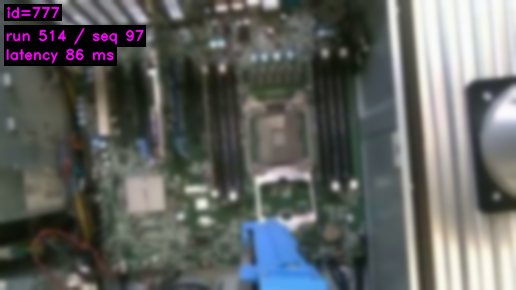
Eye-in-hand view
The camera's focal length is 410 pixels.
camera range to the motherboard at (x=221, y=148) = 469 mm
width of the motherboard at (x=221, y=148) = 309 mm
